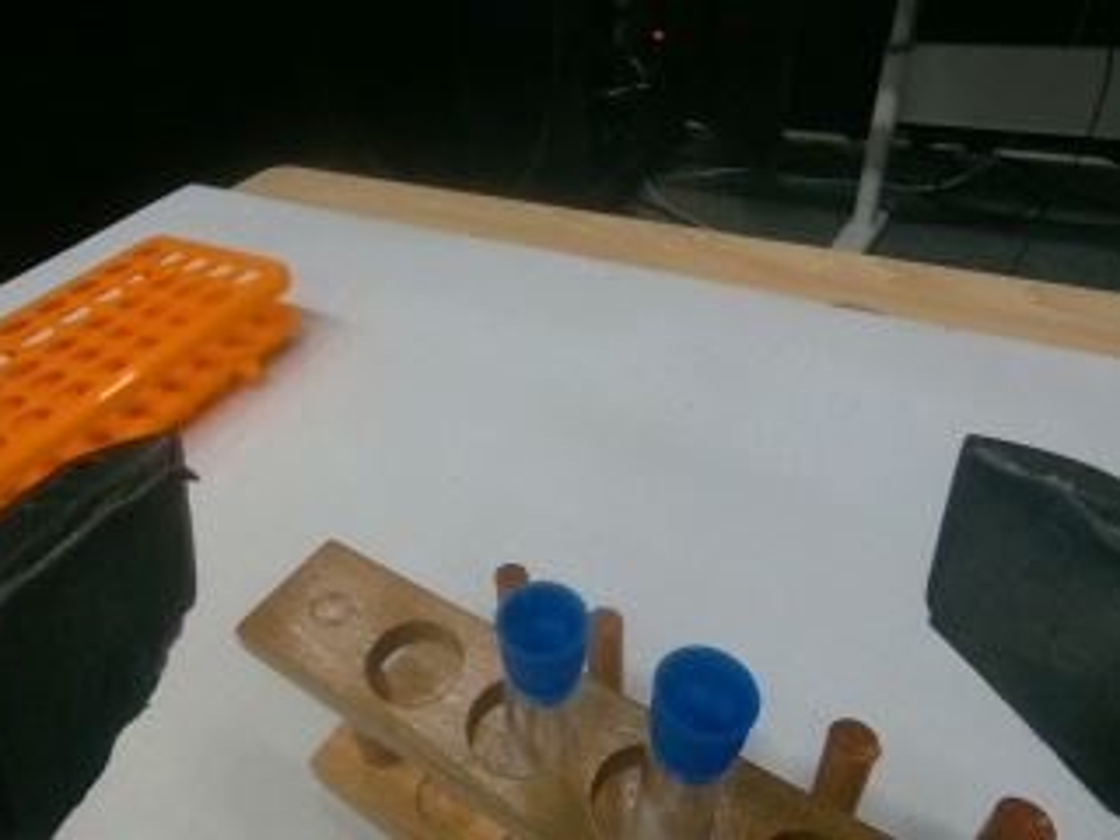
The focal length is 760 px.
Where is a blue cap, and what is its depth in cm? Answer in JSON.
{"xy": [540, 610], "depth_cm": 13.8}
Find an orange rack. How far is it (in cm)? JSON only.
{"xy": [113, 358], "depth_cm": 37.0}
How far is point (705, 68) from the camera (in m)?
1.983
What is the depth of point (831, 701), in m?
0.243
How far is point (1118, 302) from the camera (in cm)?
41.5
